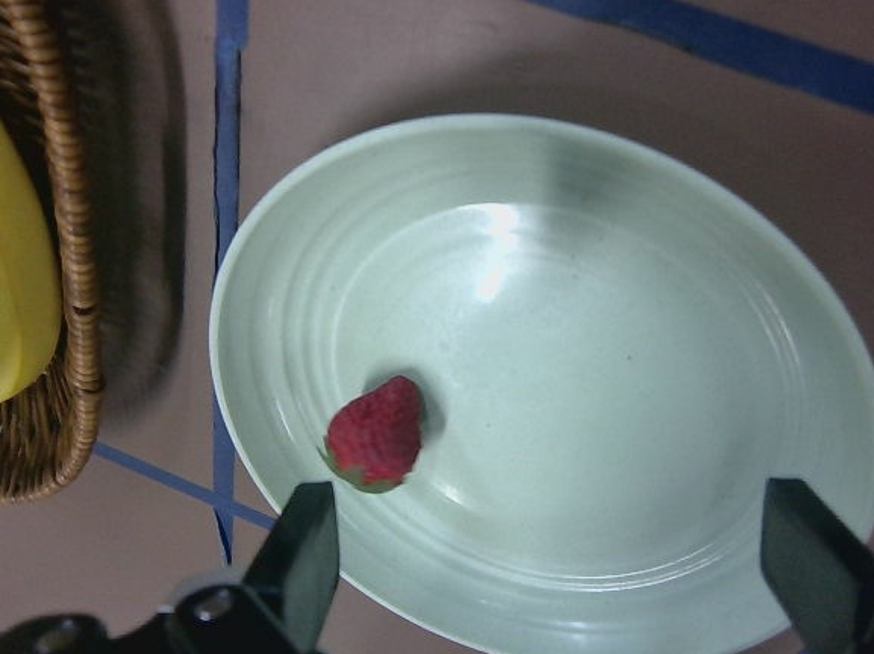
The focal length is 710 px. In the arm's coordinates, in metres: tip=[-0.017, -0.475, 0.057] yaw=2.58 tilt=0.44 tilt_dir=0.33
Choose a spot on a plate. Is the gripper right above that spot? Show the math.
Plate: pixel (627, 355)
Spot straight below the gripper: (594, 357)
Gap right in the image: about 0.009 m
Gap up in the image: about 0.002 m
Image right, in the arm's axes = (cos(yaw), sin(yaw)) = (cos(2.58), sin(2.58)) = (-0.846, 0.533)
Image up, in the arm's axes = (-sin(yaw), cos(yaw)) = (-0.533, -0.846)
Move = gap right * image right + gap up * image up = 0.009 * (-0.846, 0.533) + 0.002 * (-0.533, -0.846) = (-0.009, 0.003) m
New position = tip + move = (-0.017, -0.475) + (-0.009, 0.003) = (-0.026, -0.472) m
Distance to move = sqrt((-0.009)^2 + 0.003^2) = 0.009 m
Lined up (within 0.02 m)? 0.009 < 0.02, so yes
